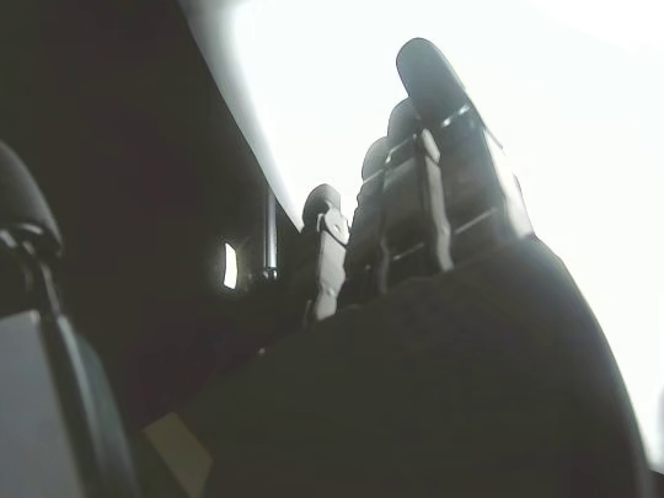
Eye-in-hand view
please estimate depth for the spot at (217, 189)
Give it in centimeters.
Close to 85.9 centimetres.

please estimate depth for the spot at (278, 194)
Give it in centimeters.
Close to 76.5 centimetres.

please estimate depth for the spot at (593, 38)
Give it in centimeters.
Close to 31.0 centimetres.

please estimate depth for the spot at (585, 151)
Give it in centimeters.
Close to 35.9 centimetres.

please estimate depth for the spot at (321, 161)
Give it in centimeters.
Close to 61.9 centimetres.

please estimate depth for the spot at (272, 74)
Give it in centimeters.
Close to 58.3 centimetres.

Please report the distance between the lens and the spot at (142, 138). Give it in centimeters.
I'd estimate 80.5 centimetres.

